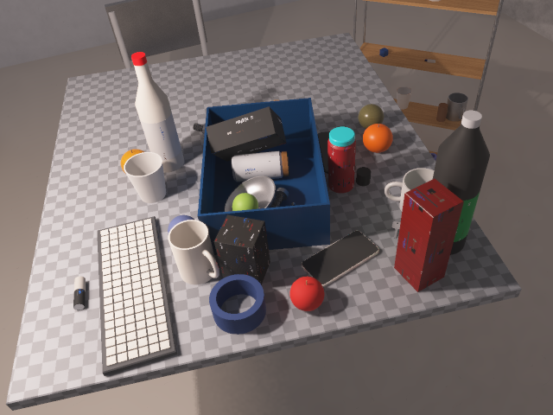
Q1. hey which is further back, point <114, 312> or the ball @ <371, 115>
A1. ball @ <371, 115>

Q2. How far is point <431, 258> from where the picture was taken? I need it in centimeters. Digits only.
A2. 90.4

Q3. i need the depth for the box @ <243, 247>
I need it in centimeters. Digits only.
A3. 91.8

